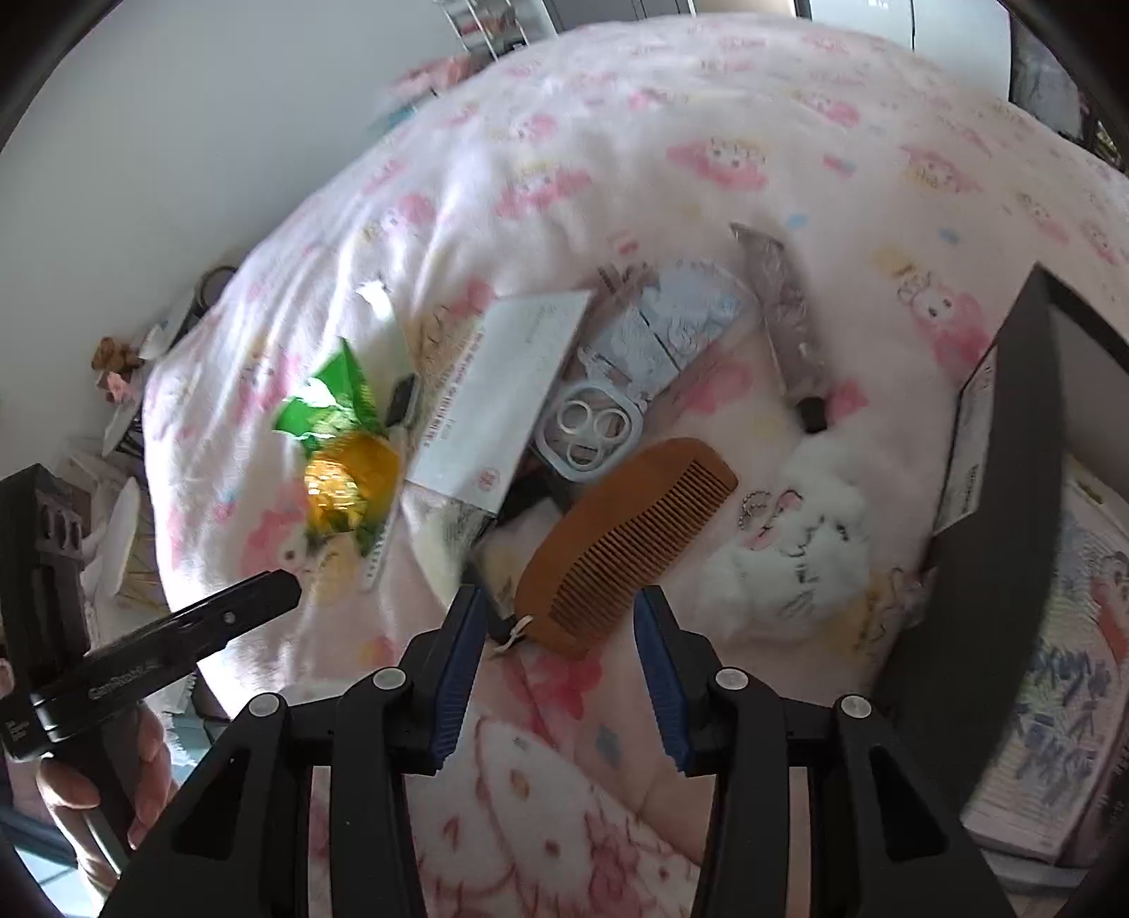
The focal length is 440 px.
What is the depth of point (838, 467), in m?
0.174
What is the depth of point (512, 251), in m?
0.286
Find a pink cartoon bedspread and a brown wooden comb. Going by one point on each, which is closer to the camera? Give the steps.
Pink cartoon bedspread: pixel (840, 167), depth ≈ 23.2 cm
Brown wooden comb: pixel (648, 508), depth ≈ 19.1 cm
Comparison: 19.1 < 23.2
Answer: brown wooden comb
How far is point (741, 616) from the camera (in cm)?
15.8
